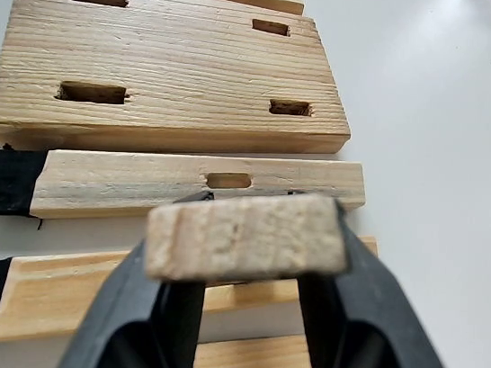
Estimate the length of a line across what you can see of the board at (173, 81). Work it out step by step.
True size ≈ 20.1 cm
Edges: (1, 53), (342, 110)
Apparent size = √((342 − 1)² + (110 − 53)²) = 346 px
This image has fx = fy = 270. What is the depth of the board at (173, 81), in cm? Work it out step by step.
Distance from the camera = focal length × true size / apparent size = 270 × 20.1 / 346 = 15.7 cm
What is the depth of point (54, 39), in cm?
14.9
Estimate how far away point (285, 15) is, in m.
0.227
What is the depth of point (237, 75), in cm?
17.9
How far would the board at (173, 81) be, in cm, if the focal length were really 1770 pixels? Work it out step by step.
Distance from the camera = focal length × true size / apparent size = 1770 × 20.1 / 346 = 102.8 cm
